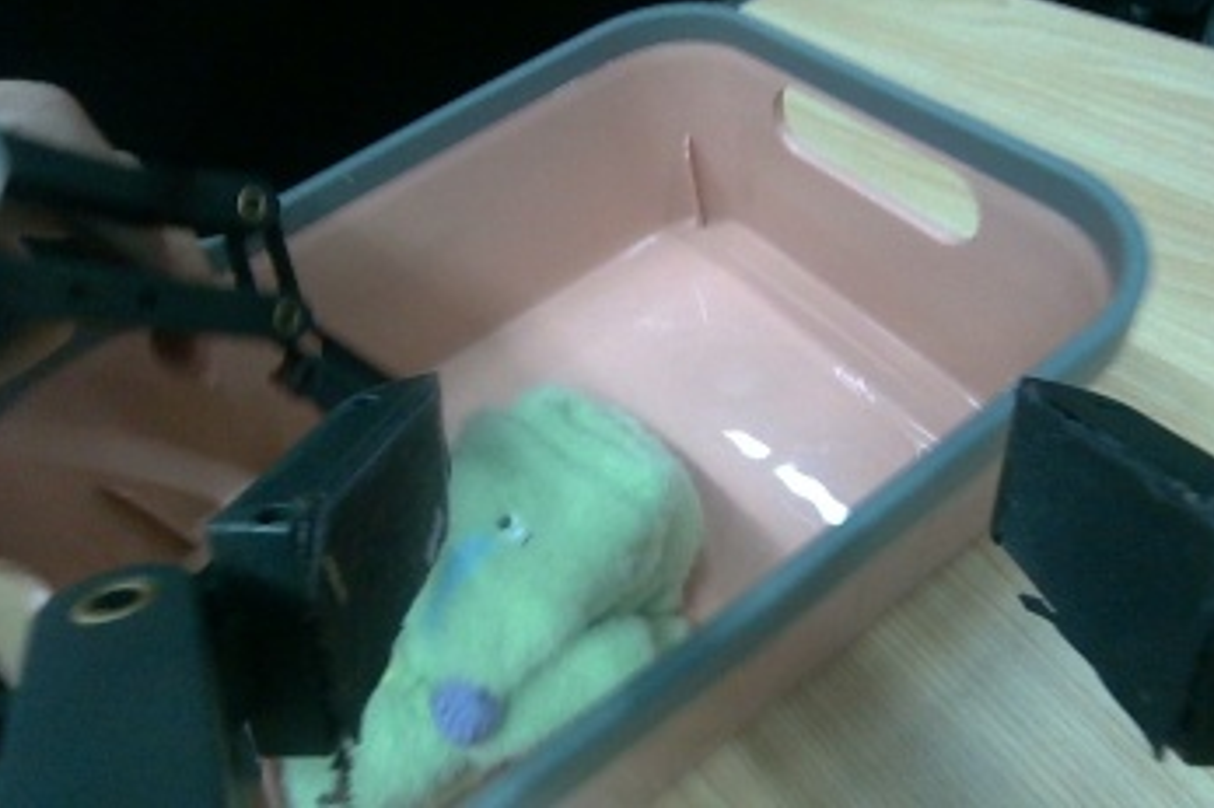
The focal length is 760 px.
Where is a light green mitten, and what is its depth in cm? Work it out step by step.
Pixel: (547, 610)
Edge pixels: (494, 765), (611, 409)
Size in pixels = √((611 - 494)² + (765 - 409)²) = 375 px
Actual size ≈ 9.3 cm
Distance from the camera = focal length × actual size / size in pixels = 760 × 9.3 / 375 = 18.8 cm
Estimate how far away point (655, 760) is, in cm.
16.2
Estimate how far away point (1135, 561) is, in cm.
7.2
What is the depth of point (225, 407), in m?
0.253
